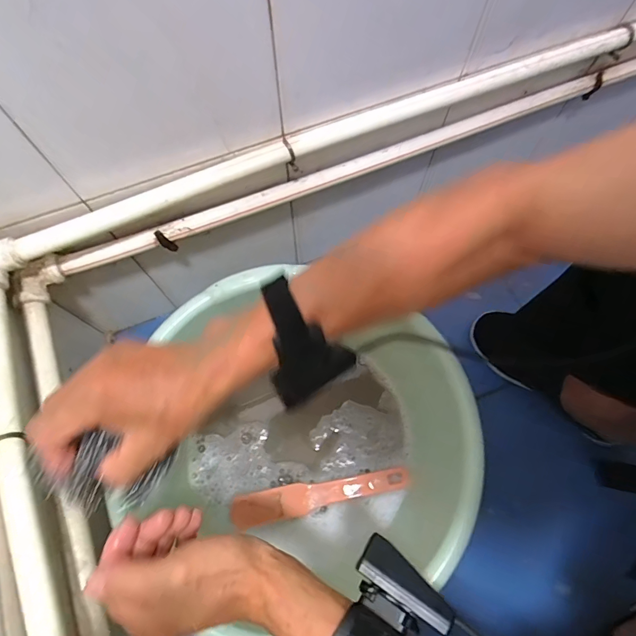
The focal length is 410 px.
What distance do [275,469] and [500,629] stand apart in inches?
13.33

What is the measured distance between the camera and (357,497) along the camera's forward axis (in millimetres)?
524

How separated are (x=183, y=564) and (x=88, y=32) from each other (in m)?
0.34

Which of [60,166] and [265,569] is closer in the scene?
[265,569]

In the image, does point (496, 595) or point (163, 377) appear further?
point (496, 595)

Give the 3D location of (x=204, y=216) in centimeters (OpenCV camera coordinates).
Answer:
(-12.2, -10.9, 43.8)

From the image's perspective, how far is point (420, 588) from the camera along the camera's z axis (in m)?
0.28

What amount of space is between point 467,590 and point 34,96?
68.3 centimetres

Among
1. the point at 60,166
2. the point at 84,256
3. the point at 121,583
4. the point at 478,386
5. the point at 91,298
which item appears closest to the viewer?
the point at 121,583

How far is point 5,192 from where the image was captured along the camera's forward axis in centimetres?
34.4

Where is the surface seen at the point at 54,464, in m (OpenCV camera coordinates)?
(-0.180, 0.100, 0.278)

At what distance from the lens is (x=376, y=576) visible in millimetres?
284

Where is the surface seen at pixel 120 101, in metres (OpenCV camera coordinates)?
(-0.149, -0.164, 0.308)

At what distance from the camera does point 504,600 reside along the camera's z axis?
0.52 m

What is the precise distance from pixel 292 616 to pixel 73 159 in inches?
14.96

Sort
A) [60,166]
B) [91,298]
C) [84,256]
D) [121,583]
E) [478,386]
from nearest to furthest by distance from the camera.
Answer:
[121,583], [60,166], [84,256], [91,298], [478,386]

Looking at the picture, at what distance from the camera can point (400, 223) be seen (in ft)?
0.92

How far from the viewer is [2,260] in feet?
1.18

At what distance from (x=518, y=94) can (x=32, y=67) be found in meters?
0.49

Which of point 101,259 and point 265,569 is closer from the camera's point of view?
point 265,569

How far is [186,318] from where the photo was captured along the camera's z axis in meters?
0.45

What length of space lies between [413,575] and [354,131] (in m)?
0.39

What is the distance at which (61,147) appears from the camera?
0.33 m
